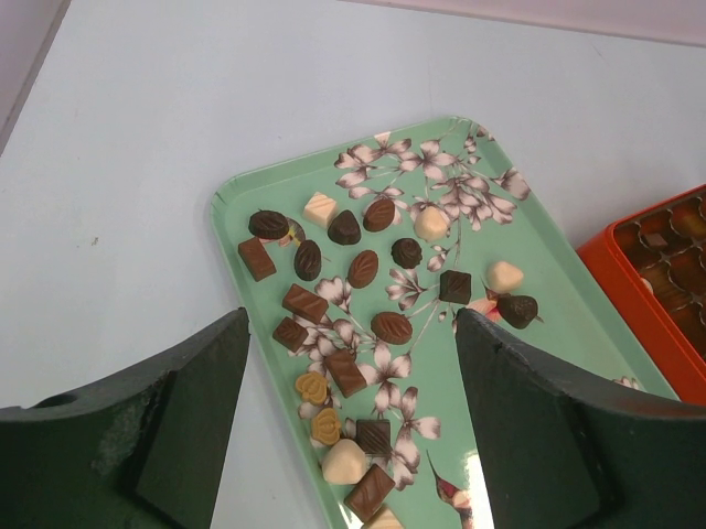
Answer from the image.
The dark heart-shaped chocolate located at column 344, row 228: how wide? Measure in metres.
I'd say 0.030 m.
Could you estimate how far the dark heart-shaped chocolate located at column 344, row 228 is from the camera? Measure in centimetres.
39.1 cm.
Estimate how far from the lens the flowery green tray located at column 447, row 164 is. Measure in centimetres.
45.8 cm or so.
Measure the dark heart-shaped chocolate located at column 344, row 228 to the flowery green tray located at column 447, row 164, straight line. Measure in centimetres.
My estimate is 14.7 cm.
